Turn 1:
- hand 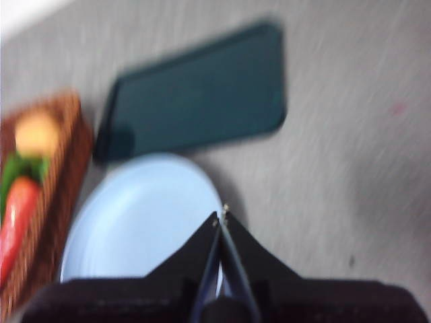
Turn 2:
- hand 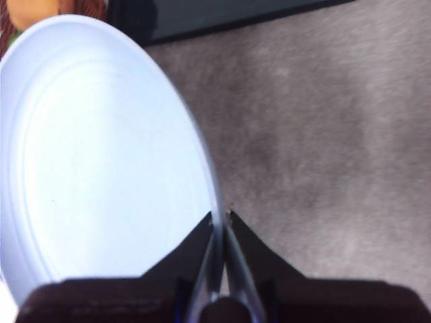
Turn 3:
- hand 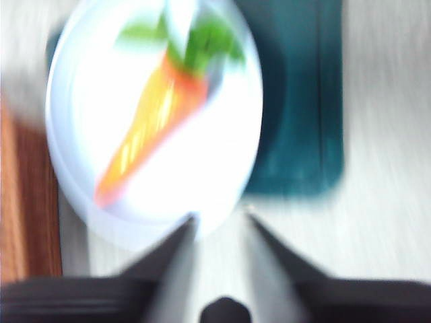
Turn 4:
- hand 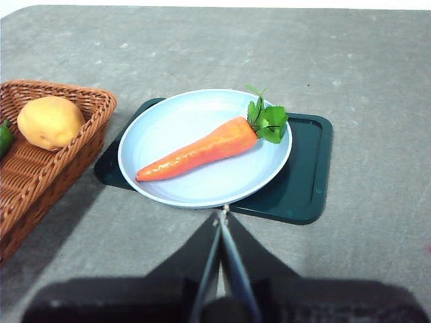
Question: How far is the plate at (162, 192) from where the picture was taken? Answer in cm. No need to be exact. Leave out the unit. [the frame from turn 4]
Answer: 33

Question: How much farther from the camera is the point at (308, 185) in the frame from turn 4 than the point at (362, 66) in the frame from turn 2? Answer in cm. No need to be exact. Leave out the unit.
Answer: 13

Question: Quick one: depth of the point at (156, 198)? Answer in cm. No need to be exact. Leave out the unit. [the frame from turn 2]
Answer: 16

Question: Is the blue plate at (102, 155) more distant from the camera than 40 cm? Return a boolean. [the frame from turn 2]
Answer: false

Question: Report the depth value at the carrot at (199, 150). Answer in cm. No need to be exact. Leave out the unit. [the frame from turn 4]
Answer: 33

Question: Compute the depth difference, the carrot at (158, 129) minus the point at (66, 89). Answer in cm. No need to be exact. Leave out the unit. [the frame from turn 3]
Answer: -6

